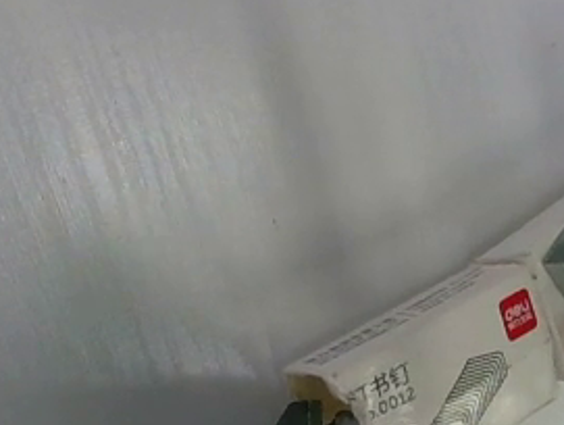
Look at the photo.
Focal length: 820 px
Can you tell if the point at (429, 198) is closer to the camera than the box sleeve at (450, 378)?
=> no
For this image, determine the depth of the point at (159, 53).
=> around 0.138 meters
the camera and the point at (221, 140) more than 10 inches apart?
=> no
